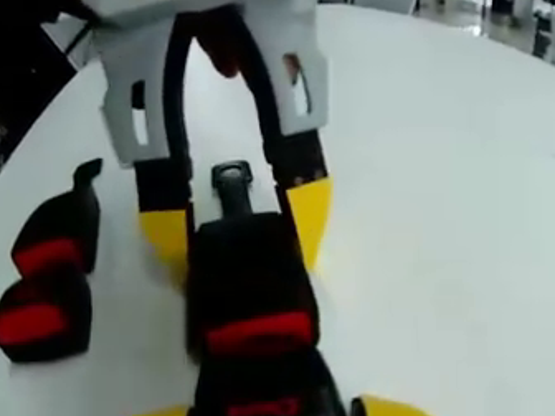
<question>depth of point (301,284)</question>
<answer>Approx. 0.135 metres.</answer>
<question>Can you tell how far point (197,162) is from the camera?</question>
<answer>Approx. 0.278 metres.</answer>
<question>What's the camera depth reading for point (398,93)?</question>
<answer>Approx. 0.388 metres.</answer>
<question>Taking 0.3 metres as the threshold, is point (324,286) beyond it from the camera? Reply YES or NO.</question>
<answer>NO.</answer>
